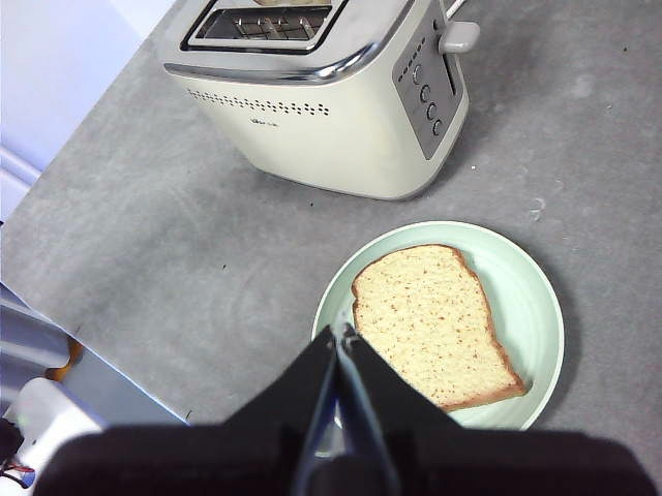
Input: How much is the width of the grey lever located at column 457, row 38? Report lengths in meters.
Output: 0.03 m.
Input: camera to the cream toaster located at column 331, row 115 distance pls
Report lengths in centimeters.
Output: 36 cm.
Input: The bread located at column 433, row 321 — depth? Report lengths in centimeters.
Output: 38 cm.
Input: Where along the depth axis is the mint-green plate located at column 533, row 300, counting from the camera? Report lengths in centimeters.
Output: 37 cm.
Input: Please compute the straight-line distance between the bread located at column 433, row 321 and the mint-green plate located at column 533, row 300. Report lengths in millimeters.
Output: 79 mm.
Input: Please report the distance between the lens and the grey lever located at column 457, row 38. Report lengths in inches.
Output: 15 in.
